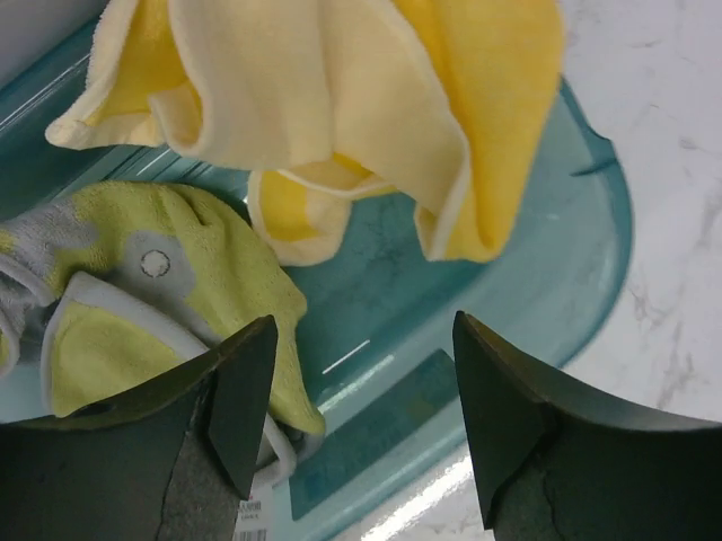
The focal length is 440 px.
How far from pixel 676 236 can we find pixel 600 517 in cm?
32.0

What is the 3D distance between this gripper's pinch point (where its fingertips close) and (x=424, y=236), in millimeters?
106

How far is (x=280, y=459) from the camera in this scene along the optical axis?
23.5 centimetres

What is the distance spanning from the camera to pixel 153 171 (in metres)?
0.242

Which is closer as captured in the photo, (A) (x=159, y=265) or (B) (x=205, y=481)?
(B) (x=205, y=481)

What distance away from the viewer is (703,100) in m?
0.297

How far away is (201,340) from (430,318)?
14.8 cm

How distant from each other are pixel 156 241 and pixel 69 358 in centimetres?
7.7

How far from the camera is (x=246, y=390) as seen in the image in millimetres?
115

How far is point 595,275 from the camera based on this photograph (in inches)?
8.79

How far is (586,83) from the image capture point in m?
0.286

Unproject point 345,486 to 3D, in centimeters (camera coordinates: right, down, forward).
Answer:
(-1.2, 11.7, 24.0)

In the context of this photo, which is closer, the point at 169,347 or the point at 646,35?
the point at 169,347

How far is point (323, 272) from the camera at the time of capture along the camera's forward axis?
0.947 feet

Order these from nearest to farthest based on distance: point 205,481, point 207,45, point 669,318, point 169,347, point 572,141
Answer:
point 205,481 → point 207,45 → point 572,141 → point 169,347 → point 669,318

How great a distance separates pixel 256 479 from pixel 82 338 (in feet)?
0.388

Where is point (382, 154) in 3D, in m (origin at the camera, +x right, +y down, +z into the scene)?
(0.008, -0.061, 0.230)

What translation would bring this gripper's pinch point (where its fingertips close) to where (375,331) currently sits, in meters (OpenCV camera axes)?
(0.007, 0.022, 0.151)

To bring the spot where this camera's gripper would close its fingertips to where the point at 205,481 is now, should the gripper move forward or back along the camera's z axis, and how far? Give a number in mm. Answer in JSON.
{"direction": "back", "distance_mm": 62}

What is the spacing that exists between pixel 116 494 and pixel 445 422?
19.8 centimetres

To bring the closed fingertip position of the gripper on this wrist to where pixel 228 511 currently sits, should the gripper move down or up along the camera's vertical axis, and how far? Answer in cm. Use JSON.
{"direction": "down", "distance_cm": 3.7}

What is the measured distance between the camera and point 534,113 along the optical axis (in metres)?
0.194

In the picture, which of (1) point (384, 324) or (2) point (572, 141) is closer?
(2) point (572, 141)

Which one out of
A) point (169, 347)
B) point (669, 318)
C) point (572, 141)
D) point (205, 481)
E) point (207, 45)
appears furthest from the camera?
point (669, 318)

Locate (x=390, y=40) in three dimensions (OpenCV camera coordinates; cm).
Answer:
(1.0, -10.1, 19.1)

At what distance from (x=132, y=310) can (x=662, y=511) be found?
0.231m

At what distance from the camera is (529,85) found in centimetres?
18.9
